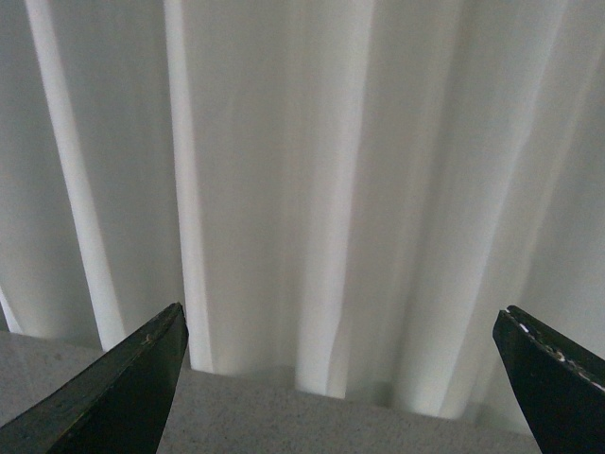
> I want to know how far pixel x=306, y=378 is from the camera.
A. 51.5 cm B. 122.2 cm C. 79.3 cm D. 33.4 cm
A
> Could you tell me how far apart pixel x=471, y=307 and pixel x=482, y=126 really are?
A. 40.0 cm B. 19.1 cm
B
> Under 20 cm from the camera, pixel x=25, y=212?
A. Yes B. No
B
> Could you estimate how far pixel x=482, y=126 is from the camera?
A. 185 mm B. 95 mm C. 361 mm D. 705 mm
C
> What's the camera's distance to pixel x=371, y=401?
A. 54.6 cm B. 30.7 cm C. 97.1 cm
A
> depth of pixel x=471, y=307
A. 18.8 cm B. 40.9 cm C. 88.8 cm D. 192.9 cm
B
